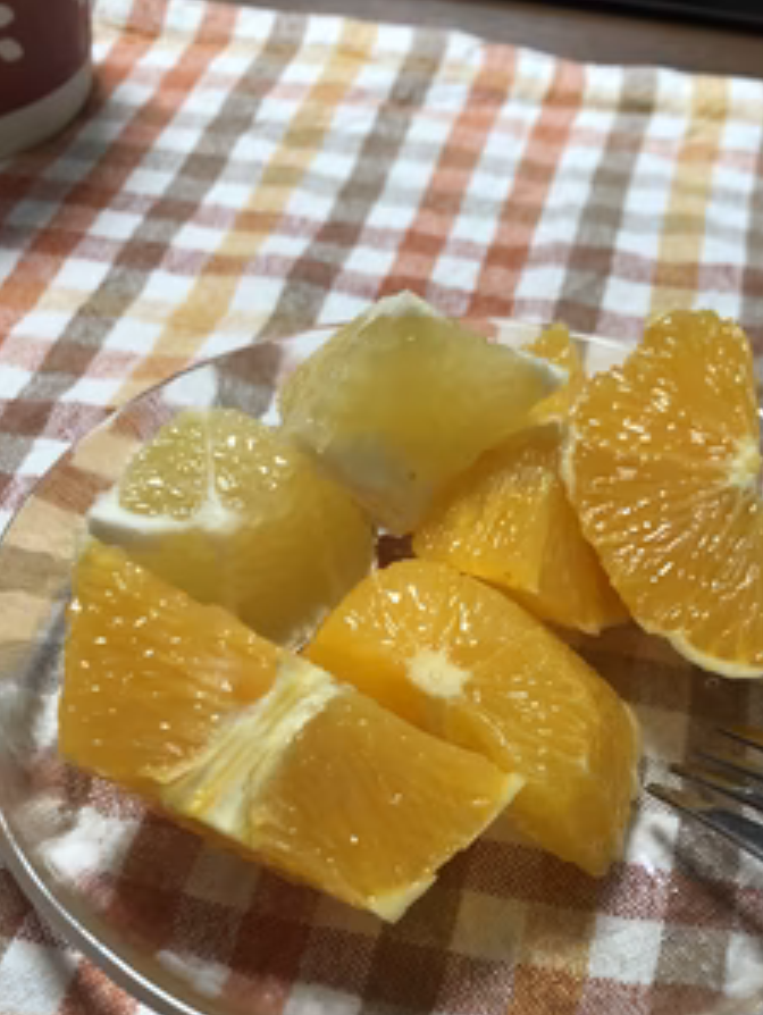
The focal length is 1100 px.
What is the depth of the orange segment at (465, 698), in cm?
17.3
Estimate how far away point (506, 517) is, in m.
0.183
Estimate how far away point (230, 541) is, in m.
0.172
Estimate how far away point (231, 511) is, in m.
0.172
